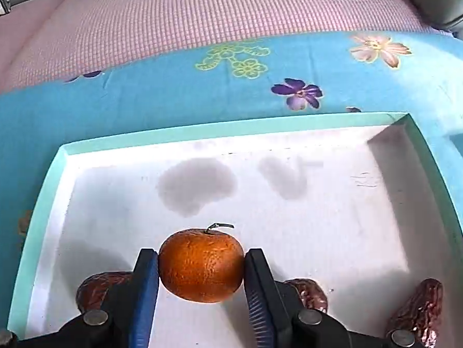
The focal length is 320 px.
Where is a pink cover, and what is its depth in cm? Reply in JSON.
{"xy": [200, 2], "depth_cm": 42.6}
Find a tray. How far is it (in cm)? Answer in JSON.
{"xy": [303, 131], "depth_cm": 23.5}
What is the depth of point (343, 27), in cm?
37.0
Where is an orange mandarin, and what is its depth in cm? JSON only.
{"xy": [201, 264], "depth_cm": 11.5}
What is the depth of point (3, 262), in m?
0.235
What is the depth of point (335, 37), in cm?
33.1
